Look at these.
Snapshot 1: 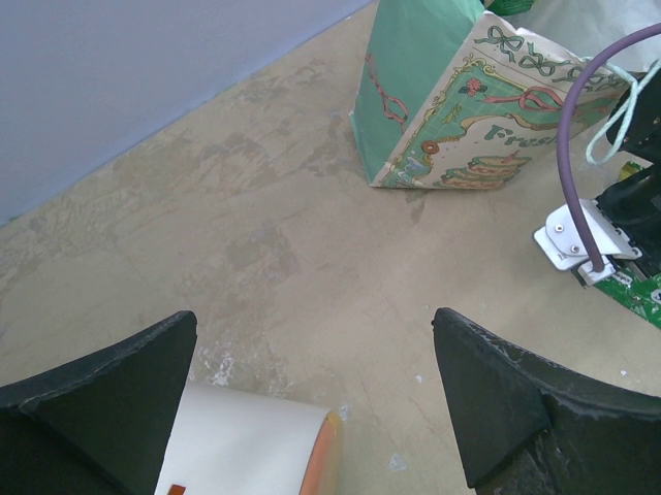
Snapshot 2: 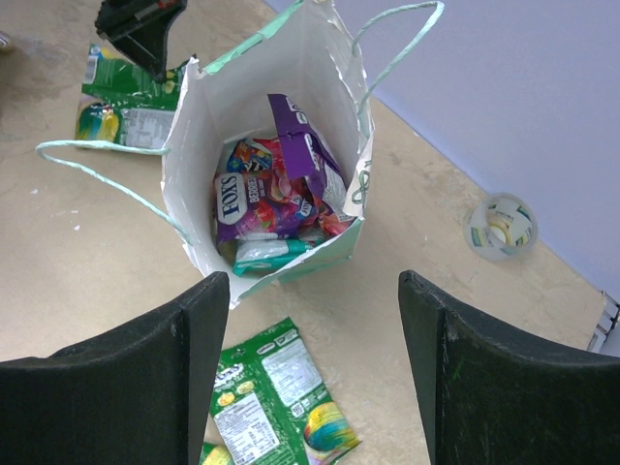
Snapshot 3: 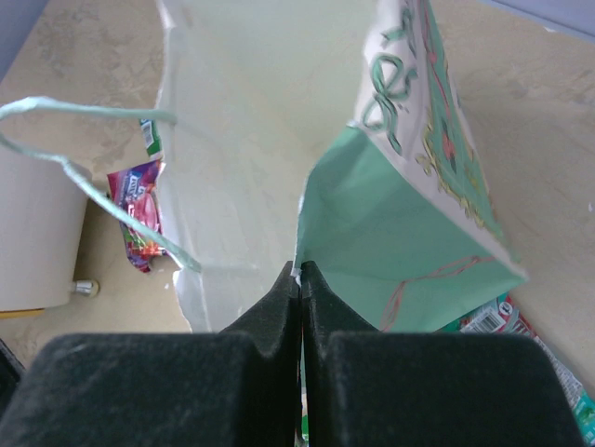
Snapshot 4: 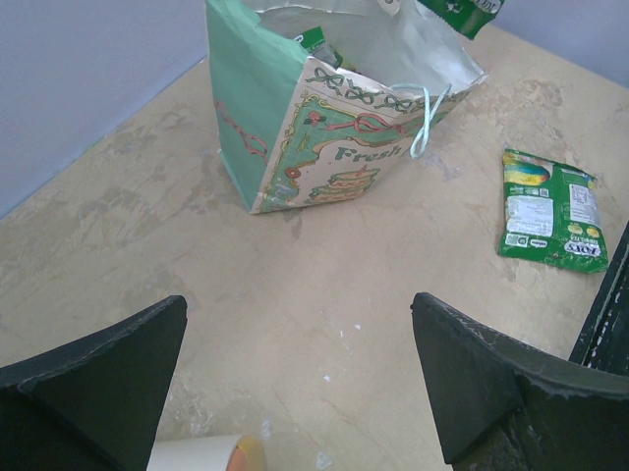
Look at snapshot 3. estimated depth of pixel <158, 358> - 33 mm
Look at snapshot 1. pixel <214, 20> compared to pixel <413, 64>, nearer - Pixel <413, 64>
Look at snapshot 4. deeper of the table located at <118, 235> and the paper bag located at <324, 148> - The table
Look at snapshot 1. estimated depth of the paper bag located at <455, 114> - 361 mm
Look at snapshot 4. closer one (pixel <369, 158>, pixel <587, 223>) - Pixel <369, 158>
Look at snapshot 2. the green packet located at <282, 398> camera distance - 419 mm
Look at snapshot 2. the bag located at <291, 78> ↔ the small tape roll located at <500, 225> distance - 391 mm
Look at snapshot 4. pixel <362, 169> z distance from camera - 443 mm
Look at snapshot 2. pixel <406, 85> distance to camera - 608 mm
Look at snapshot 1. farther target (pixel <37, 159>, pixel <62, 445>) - Pixel <37, 159>
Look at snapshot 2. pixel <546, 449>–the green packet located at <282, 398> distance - 394 mm
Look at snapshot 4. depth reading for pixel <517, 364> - 78 mm
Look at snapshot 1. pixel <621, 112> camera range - 280 mm
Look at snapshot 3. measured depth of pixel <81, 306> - 500 mm
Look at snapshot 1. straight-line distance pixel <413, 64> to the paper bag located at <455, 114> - 58 mm
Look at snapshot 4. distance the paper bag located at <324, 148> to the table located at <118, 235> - 312 mm
